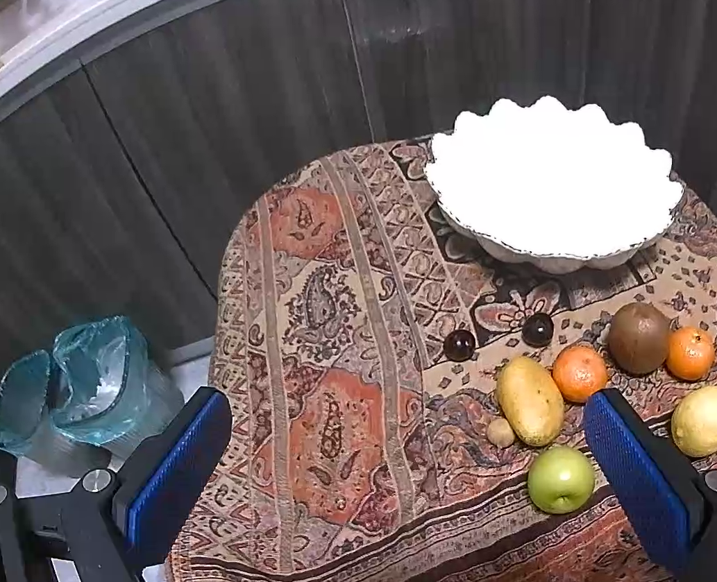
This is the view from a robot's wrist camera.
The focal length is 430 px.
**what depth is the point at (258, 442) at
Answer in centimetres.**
Around 34.6 cm

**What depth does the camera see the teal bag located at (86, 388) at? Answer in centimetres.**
Around 79.0 cm

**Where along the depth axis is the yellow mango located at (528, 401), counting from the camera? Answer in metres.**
Around 0.285 m

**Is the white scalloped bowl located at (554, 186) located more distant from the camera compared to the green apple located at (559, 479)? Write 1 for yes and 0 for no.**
1

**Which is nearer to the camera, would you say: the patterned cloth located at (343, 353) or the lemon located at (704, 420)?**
The lemon

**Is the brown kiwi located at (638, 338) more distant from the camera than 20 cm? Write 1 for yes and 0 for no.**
1

